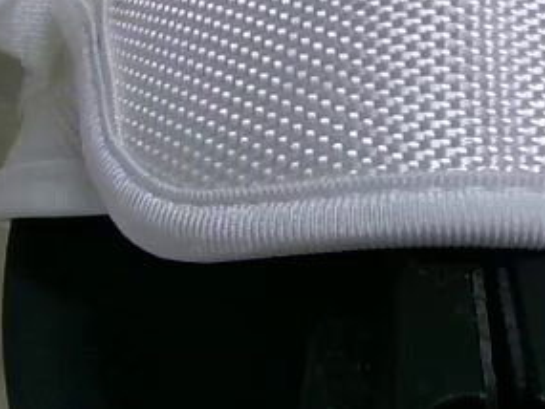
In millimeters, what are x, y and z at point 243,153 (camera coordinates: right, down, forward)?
(-3, -5, 81)

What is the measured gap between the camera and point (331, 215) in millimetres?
70

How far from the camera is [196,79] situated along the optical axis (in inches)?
3.56

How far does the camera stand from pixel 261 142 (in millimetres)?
80

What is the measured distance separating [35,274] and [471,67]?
81mm

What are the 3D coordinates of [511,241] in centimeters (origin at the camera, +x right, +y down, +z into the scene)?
(2.1, 0.3, 6.5)

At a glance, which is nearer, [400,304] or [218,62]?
[400,304]

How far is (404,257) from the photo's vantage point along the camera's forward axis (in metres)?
0.07

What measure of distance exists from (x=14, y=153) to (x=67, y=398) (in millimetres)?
38

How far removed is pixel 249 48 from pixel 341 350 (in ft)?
0.12

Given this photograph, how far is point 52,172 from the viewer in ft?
0.37

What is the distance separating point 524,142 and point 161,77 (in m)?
0.05

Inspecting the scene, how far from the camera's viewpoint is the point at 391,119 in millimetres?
71

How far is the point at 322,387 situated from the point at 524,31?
0.135 feet

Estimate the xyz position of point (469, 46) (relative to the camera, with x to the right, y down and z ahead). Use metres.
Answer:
(0.020, -0.016, 0.074)

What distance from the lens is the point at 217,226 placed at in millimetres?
78

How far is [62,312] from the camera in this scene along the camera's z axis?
0.405 ft

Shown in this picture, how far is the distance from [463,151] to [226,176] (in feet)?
0.08

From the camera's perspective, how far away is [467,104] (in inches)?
2.78
